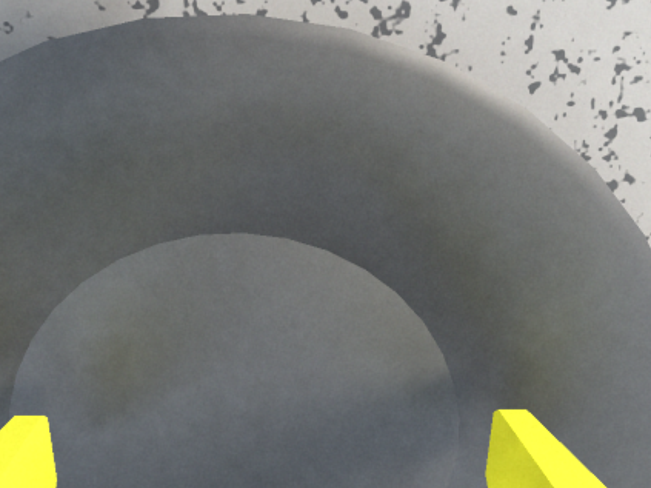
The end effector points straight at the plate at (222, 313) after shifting 0.009 metres left and 0.020 metres up.
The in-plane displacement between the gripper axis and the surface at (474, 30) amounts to 0.036 metres right and 0.072 metres up.
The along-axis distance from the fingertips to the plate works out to 0.012 metres.
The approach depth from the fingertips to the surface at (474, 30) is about 0.017 metres.
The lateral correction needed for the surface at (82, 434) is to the left.
